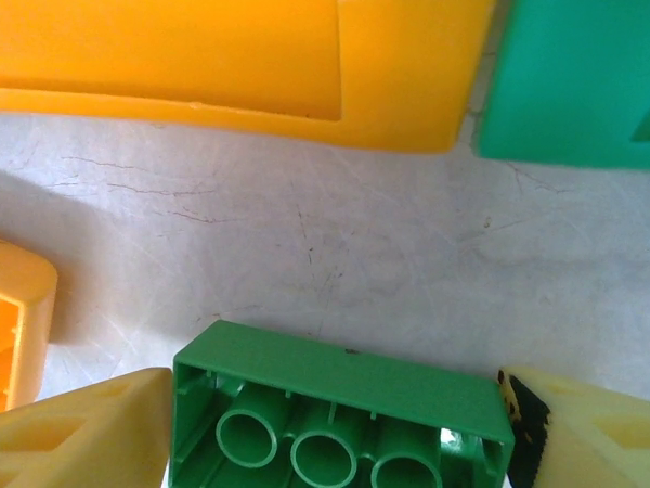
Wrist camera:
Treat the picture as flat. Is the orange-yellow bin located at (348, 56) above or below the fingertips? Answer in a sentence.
In the picture, the orange-yellow bin located at (348, 56) is above the fingertips.
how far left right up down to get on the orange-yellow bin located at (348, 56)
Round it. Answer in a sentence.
For a straight-on approach to the orange-yellow bin located at (348, 56), shift the end effector 0 cm right and 7 cm up.
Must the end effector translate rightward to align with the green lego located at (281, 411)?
no
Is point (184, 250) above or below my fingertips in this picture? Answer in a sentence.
Point (184, 250) appears above the fingertips in the picture.
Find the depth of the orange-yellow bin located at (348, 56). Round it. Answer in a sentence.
The camera sees the orange-yellow bin located at (348, 56) at a depth of 5 cm.
